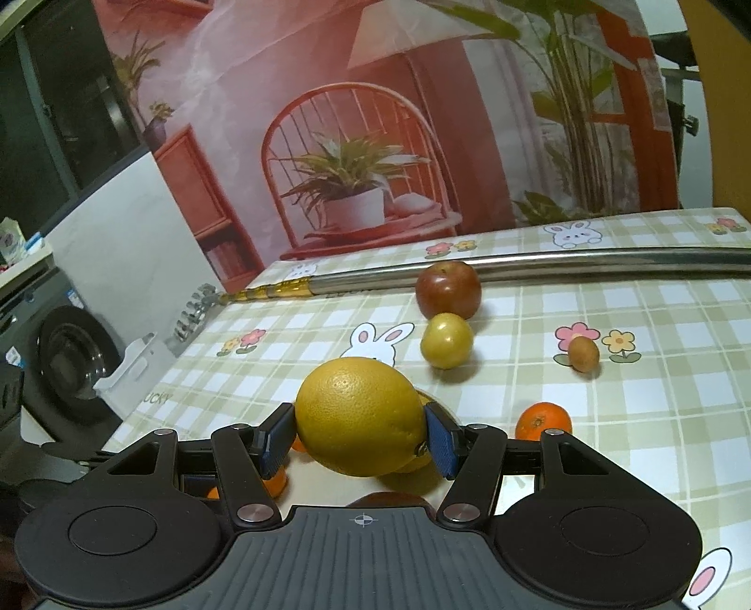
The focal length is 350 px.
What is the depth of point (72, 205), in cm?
112.0
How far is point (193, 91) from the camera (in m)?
0.650
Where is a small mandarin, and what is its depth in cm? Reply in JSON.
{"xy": [543, 420], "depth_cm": 18.9}
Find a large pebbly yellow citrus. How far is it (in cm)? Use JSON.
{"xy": [360, 415], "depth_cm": 12.3}
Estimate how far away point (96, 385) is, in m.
1.075
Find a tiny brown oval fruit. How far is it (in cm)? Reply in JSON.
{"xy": [583, 353], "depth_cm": 22.7}
